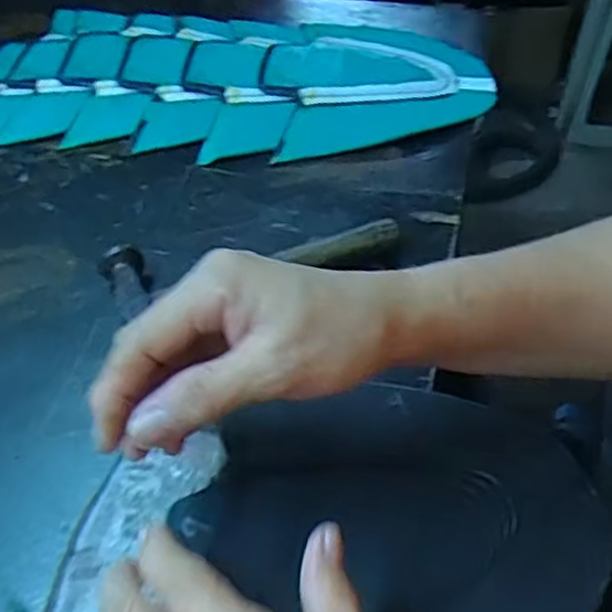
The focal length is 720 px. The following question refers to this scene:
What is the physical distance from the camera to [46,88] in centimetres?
63.5

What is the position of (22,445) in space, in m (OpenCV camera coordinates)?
(-0.156, 0.077, 0.397)

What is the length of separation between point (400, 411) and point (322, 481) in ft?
0.19

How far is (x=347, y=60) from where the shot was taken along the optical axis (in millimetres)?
632

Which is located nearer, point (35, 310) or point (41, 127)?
point (35, 310)

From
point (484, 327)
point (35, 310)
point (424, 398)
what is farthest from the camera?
point (35, 310)

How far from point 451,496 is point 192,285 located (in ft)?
0.53

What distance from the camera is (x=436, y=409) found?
0.38 m

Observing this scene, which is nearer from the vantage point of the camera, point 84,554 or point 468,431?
point 84,554

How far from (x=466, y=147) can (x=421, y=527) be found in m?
0.33

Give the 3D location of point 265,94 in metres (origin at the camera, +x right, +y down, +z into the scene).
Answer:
(-0.034, -0.176, 0.600)

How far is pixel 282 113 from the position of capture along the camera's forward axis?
588mm

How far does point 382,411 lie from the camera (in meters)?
0.38

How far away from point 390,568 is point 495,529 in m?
0.05

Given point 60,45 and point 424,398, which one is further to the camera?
point 60,45

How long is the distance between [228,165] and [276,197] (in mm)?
56

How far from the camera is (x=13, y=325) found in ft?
1.51

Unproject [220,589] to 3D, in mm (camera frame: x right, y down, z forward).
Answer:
(-29, 96, 245)

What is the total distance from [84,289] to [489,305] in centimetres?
28.0

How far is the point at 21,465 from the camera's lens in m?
0.39

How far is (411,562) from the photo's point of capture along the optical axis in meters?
0.32

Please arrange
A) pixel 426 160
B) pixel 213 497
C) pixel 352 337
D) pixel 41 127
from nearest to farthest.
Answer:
pixel 352 337 < pixel 213 497 < pixel 426 160 < pixel 41 127

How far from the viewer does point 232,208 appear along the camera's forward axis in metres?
0.53
